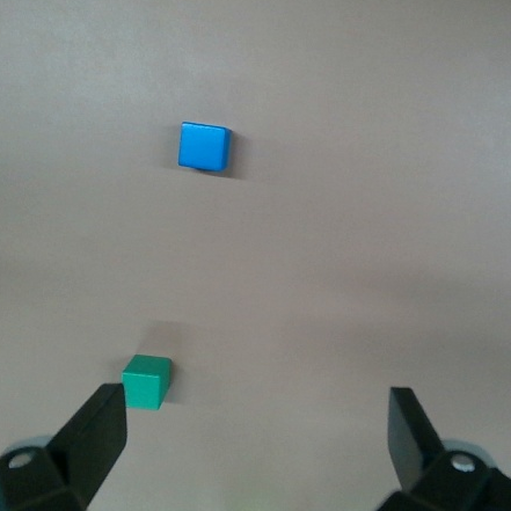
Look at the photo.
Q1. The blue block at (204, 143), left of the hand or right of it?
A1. left

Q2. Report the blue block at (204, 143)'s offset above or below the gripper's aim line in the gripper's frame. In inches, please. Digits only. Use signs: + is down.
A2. -4.8

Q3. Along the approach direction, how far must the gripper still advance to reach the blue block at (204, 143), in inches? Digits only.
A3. 14.3

